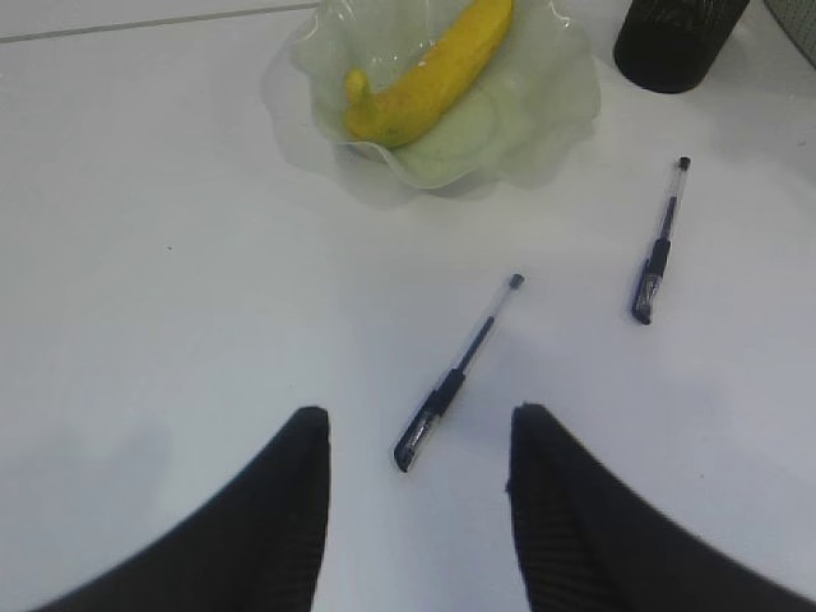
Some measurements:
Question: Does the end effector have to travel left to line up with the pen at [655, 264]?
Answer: no

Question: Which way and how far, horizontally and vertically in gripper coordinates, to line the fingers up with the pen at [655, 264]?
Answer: right: 16.3 cm; down: 6.7 cm

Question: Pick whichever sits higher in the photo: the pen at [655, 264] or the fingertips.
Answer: the pen at [655, 264]

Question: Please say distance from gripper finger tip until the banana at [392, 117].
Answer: ~33.9 cm

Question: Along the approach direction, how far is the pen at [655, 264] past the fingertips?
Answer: ~30.3 cm

